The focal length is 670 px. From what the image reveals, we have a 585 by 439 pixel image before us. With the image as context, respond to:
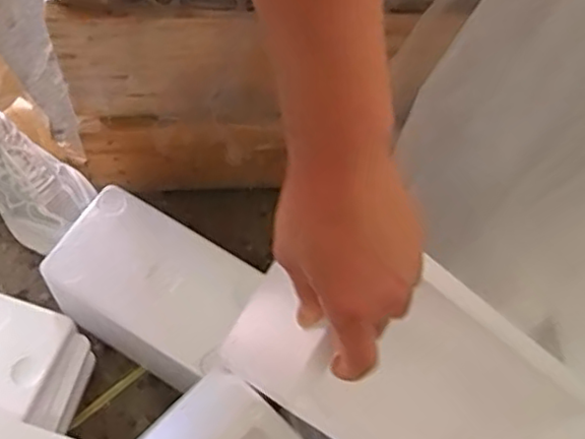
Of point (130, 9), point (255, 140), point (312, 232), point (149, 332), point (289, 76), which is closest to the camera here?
point (289, 76)

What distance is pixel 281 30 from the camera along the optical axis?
29.8 cm

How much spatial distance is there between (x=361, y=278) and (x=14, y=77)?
0.69m

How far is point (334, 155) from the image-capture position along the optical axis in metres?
0.33

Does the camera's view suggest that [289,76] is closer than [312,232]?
Yes

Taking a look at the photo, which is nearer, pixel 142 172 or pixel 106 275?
pixel 106 275

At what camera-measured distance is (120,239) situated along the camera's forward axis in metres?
0.67

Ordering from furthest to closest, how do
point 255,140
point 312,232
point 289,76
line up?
1. point 255,140
2. point 312,232
3. point 289,76

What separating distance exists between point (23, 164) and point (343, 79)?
1.807 feet

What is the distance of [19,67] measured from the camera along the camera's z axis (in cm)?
90.6

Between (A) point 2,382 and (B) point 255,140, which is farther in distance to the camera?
(B) point 255,140

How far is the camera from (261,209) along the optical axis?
844 mm

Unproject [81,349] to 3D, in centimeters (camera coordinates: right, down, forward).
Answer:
(-21.8, 13.4, 68.5)

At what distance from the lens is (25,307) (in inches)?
26.67

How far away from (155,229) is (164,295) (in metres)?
0.07

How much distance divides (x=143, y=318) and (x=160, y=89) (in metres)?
0.22

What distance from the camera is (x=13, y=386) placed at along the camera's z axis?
25.09 inches

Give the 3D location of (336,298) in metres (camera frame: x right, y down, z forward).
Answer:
(0.023, 0.041, 0.352)

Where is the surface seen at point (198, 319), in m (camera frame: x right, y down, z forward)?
(-0.091, 0.097, 0.647)

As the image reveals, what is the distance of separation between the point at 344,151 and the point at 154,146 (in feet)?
1.45

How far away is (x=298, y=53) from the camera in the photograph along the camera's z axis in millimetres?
301

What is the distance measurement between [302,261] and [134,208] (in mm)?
373

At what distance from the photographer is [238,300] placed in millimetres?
664
